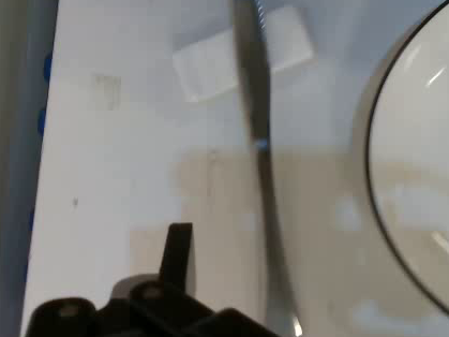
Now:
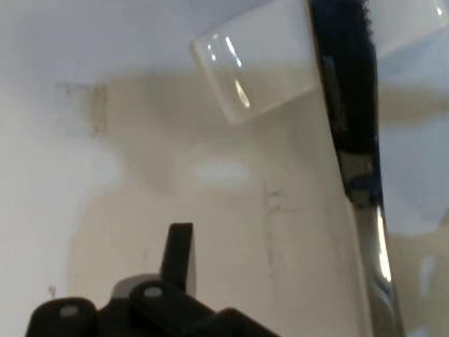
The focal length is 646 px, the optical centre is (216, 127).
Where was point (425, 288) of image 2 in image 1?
[296, 216]
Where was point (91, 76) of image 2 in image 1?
[114, 71]
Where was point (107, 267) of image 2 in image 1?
[110, 190]
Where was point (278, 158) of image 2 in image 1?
[217, 129]
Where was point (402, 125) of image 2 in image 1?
[289, 114]
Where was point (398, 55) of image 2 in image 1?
[289, 73]
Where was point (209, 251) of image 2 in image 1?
[171, 184]
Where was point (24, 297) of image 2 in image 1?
[57, 205]
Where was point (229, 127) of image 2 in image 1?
[190, 108]
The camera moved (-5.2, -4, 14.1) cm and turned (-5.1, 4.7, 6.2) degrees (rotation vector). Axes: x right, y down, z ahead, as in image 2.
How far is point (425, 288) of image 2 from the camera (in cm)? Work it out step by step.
Match in image 1: (296, 216)
Lens distortion: small
With the camera's turn undone = (296, 216) rotated by (5.1, -4.7, -6.2) degrees = (248, 151)
Shift in x = 248 - 425 = -177 px
Pixels from centre = 248 - 216 = 32 px
Depth = (focal length × move right - pixels from centre × move ahead) / shift = (646 × (-5.2) - 32 × 14.1) / (-177) = (-3359.2 - 451.2) / (-177) = -3810.4 / (-177) = 21.5 cm
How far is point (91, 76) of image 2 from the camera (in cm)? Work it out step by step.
Match in image 1: (114, 71)
Lens distortion: small
With the camera's turn undone = (114, 71) rotated by (5.1, -4.7, -6.2) degrees = (49, 26)
Shift in y = 26 - 76 = -50 px
Pixels from centre = 26 - 127 = -101 px
Depth = (focal length × move down - pixels from centre × move ahead) / shift = (646 × (-4) - (-101) × 14.1) / (-50) = (-2584 - (-1424.1)) / (-50) = -1159.9 / (-50) = 23.2 cm
